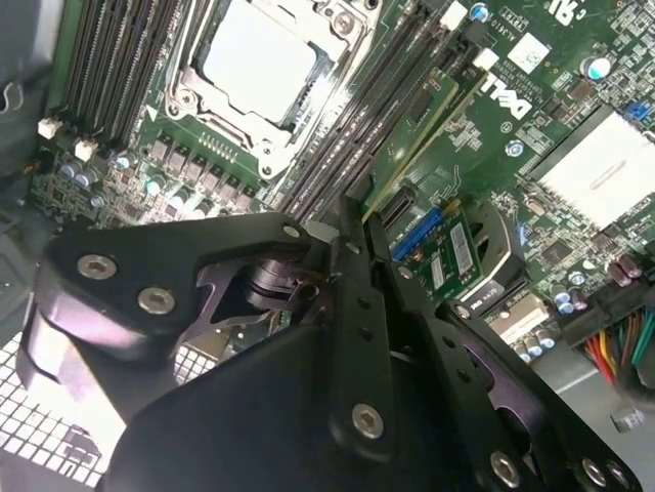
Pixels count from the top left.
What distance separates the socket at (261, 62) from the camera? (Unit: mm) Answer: 181 mm
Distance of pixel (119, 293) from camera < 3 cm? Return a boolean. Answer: false
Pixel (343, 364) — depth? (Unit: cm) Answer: 7.4 cm
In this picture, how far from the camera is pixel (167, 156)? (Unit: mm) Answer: 220 mm
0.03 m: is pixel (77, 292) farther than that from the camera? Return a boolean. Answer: true
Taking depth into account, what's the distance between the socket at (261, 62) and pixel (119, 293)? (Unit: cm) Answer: 14.3 cm
